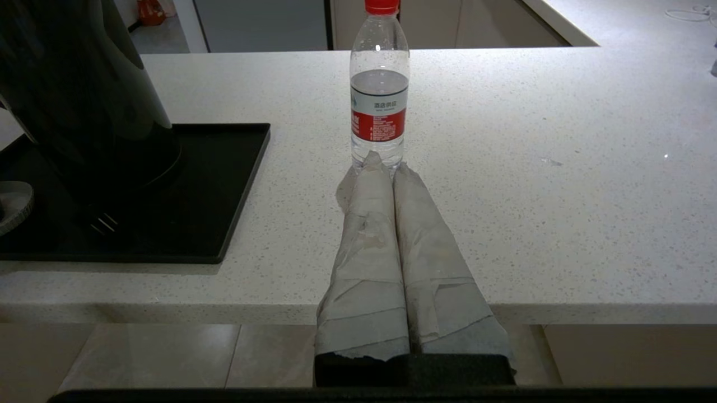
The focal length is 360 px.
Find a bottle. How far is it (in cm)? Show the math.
Pixel: (379, 52)
Edge pixels: (350, 85), (407, 85)
Size in pixels = 407 - 350 = 57 px
Physical size ~ 5.8 cm
Depth = focal length * physical size / size in pixels = 360 * 5.8 / 57 = 36.6 cm
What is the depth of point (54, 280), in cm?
34.4
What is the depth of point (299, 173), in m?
0.454
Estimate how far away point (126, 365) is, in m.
1.055
